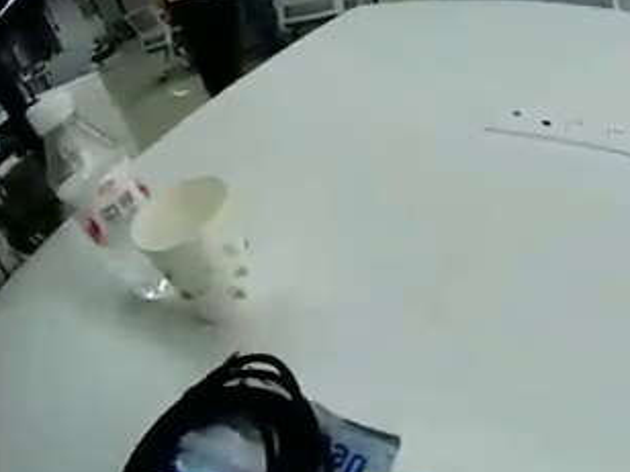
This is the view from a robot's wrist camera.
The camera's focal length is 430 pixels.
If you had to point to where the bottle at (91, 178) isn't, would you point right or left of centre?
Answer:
right
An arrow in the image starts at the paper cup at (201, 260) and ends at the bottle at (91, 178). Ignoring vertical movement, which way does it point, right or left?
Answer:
left
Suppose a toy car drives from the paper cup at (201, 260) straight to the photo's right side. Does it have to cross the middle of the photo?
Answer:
yes
